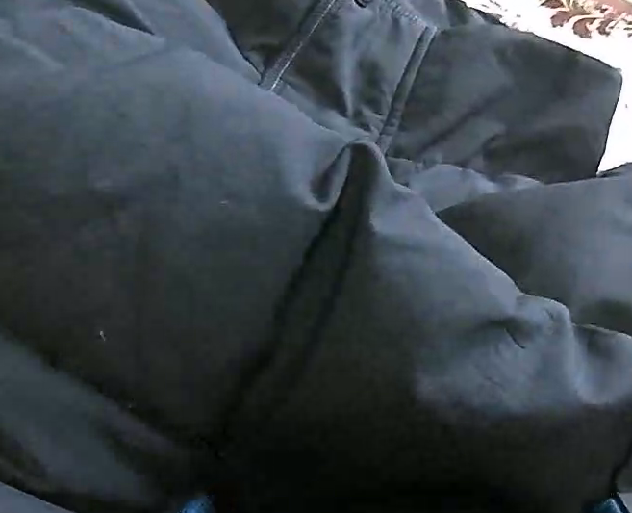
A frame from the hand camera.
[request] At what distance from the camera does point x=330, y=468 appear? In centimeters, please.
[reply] Approximately 10.9 cm.
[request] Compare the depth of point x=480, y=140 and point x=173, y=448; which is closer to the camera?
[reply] Point x=173, y=448 is nearer.
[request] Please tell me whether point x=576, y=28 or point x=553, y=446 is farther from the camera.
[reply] Point x=576, y=28 is more distant.
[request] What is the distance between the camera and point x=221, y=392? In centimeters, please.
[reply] Depth: 11.0 cm.
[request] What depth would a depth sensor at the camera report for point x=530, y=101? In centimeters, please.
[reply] That's 27.7 cm.
